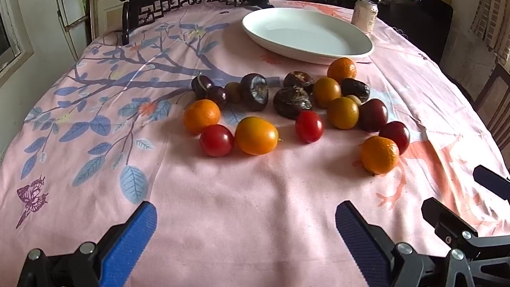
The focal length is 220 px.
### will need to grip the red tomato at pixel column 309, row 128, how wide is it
I'd say 2.8 centimetres.

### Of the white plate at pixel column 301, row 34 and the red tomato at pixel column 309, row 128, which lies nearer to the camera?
The nearer one is the red tomato.

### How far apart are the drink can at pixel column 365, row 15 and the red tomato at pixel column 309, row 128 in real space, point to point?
approx 45.3 centimetres

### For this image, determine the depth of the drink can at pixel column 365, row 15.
43.5 centimetres or so.

